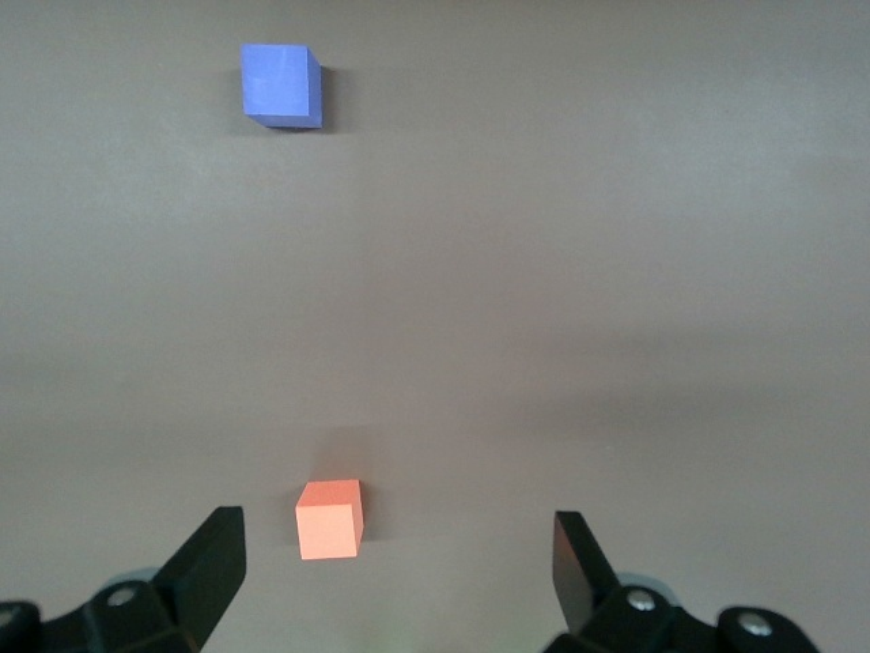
- Counting pixel rows from the top of the image, which of the orange block near (331, 504) or the blue block near (282, 94) has the higher row index?
- The orange block.
- If the photo were rotated a quarter turn counterclockwise, would the blue block near (282, 94) end up nearer the bottom or top?
- Bottom.
- Working up from the photo's lower edge, would the blue block near (282, 94) be met later than the orange block near (331, 504)?
- Yes.
- To back off from the blue block near (282, 94), should the gripper head right or left in the camera's view?
- Right.
